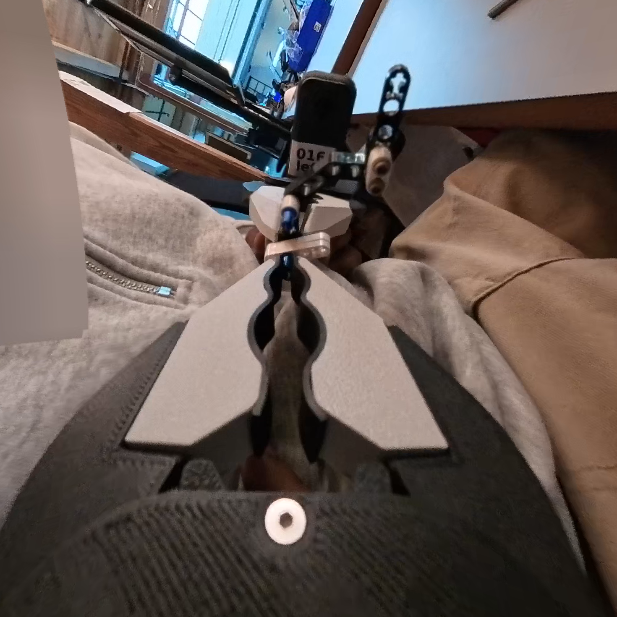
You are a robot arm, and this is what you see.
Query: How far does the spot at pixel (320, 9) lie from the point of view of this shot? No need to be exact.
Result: ~1.65 m
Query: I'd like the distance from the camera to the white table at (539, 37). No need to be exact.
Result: ~0.18 m
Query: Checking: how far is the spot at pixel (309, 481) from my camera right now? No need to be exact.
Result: ~0.15 m
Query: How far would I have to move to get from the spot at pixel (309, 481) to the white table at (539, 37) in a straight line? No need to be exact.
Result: ~0.25 m
